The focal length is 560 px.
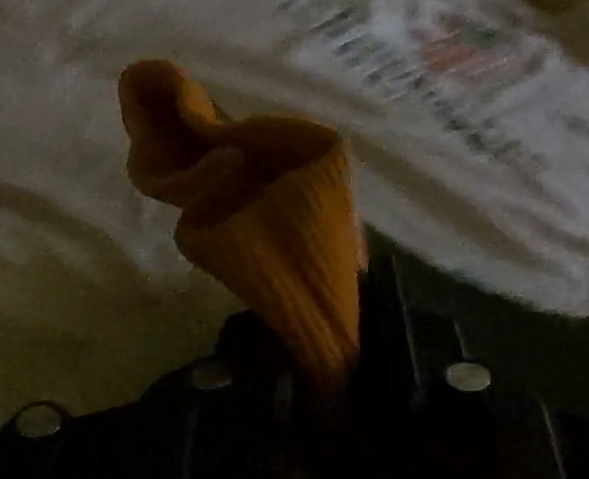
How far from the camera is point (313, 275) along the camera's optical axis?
8.9cm

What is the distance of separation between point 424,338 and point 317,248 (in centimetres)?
2.4

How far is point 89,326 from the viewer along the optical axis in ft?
0.607

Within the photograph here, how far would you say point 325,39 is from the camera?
1.103 feet

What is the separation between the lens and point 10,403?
0.516 feet

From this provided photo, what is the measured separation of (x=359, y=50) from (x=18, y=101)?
222 millimetres

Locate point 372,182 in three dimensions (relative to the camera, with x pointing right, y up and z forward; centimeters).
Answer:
(4.0, 2.9, 28.4)

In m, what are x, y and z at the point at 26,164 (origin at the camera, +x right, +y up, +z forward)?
(-0.106, 0.025, 0.199)

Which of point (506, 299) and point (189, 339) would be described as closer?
point (189, 339)

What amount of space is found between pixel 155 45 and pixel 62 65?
0.177ft

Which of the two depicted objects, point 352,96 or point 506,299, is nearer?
point 506,299

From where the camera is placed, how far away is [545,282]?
300 millimetres

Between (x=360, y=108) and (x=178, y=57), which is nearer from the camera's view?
(x=178, y=57)

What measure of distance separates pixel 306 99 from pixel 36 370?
0.647 ft

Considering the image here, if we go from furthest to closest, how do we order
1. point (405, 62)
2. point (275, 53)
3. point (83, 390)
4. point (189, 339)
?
point (405, 62), point (275, 53), point (189, 339), point (83, 390)

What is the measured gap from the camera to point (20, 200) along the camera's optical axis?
192 millimetres

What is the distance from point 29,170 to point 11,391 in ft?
0.283

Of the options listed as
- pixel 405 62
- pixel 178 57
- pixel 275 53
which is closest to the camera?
pixel 178 57

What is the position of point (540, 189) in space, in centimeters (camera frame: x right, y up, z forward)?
(16.3, 2.9, 34.4)

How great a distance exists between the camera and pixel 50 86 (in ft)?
0.742

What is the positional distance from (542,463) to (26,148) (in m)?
0.207

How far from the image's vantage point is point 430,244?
280mm

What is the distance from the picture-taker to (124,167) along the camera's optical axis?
0.225 meters
